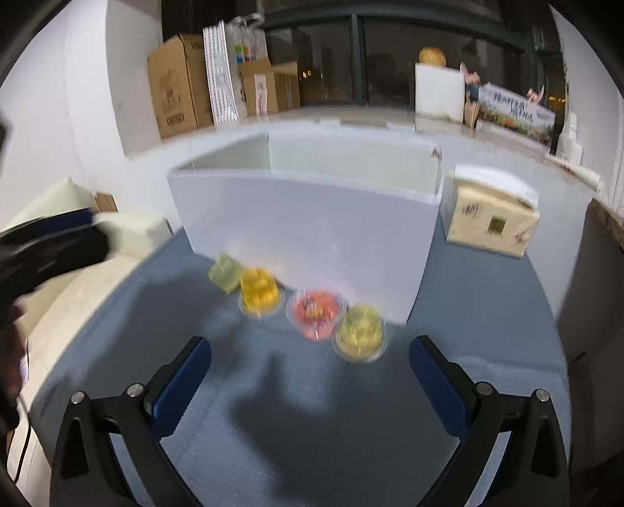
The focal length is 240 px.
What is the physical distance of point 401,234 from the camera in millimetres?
142

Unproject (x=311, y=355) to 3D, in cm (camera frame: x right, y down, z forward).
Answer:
(0.3, 6.9, 18.6)

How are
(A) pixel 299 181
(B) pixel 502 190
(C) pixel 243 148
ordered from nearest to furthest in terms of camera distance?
(A) pixel 299 181 < (B) pixel 502 190 < (C) pixel 243 148

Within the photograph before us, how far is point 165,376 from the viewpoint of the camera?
7.1 centimetres

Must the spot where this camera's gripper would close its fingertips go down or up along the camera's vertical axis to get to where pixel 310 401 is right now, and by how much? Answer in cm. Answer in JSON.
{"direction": "down", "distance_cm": 5.9}

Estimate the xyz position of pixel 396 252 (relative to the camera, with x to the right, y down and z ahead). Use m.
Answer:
(0.060, -0.012, 0.153)

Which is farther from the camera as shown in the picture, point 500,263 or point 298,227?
point 500,263

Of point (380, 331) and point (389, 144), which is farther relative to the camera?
point (389, 144)

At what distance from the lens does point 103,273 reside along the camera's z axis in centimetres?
71.9

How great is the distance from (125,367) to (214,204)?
0.624 feet

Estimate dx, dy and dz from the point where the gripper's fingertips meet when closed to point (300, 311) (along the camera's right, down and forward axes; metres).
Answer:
(-0.007, -0.004, 0.057)

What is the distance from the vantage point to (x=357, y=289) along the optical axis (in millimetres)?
195

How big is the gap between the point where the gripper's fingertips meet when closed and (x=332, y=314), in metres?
0.05

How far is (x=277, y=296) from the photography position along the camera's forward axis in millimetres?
229

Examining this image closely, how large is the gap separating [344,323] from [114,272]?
0.95 m

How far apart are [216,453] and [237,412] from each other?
3.8cm

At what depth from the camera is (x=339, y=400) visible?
15.5 cm

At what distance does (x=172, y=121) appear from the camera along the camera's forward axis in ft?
2.18

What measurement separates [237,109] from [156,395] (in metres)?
0.87

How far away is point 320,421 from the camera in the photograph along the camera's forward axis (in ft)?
0.47

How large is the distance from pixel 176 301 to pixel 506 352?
0.35 meters

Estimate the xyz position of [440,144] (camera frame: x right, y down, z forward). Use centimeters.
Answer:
(23.8, -22.4, 33.9)

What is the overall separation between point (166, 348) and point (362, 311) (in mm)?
185

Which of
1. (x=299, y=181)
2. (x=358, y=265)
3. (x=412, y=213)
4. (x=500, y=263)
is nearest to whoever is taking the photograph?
(x=412, y=213)

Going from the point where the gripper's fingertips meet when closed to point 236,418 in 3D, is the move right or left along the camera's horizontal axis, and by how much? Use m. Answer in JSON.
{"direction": "left", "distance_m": 0.053}

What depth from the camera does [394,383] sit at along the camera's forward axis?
0.16 metres

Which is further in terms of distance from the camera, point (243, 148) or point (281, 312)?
point (243, 148)
